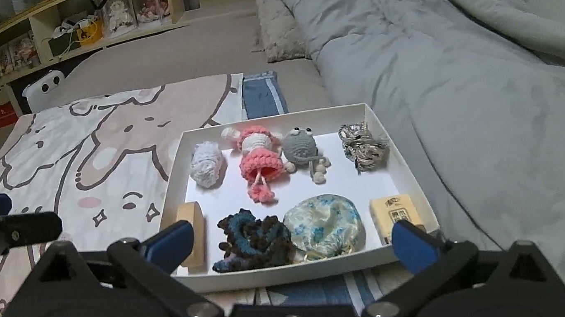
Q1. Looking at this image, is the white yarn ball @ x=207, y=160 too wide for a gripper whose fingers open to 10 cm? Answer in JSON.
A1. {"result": false}

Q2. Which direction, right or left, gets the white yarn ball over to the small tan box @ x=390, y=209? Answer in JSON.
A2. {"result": "right"}

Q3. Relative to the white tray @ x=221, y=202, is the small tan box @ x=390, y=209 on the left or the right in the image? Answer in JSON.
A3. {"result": "right"}

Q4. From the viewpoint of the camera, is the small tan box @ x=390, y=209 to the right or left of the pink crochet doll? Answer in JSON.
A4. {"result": "right"}

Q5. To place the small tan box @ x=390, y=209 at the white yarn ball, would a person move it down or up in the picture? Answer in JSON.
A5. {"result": "up"}

